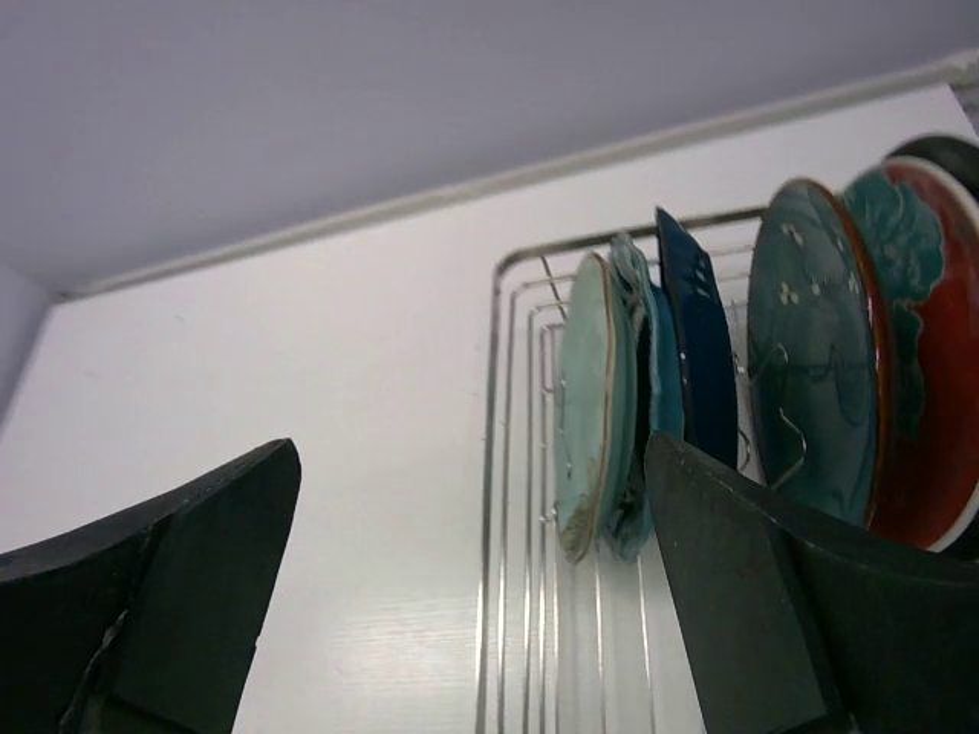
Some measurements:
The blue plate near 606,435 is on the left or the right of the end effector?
Relative to the gripper, the blue plate near 606,435 is on the right.

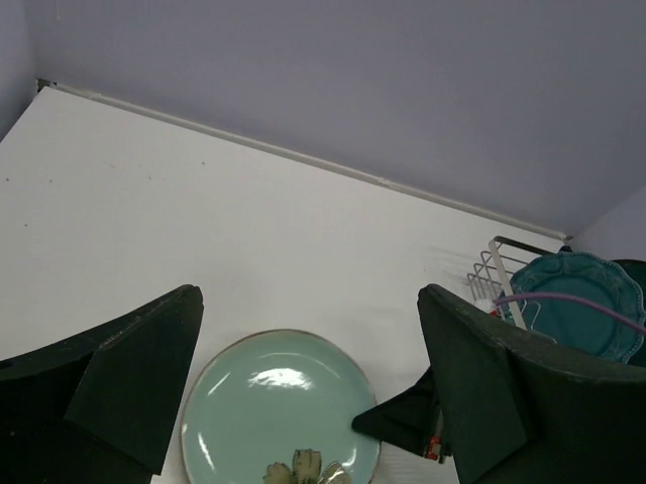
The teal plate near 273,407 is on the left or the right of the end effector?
Relative to the gripper, the teal plate near 273,407 is on the left.

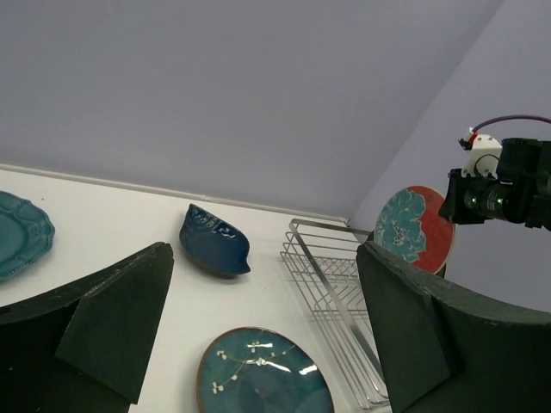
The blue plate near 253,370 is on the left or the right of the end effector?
Relative to the gripper, the blue plate near 253,370 is on the left.

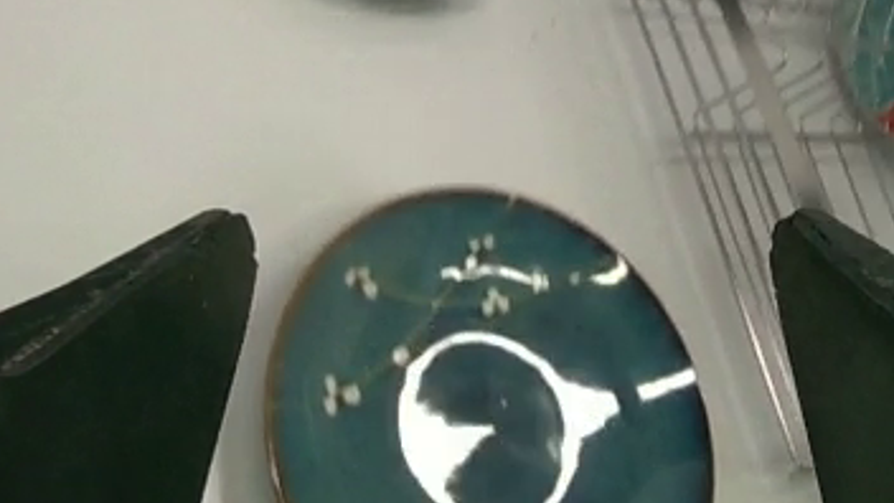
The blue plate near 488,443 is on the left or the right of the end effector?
Relative to the gripper, the blue plate near 488,443 is on the left.

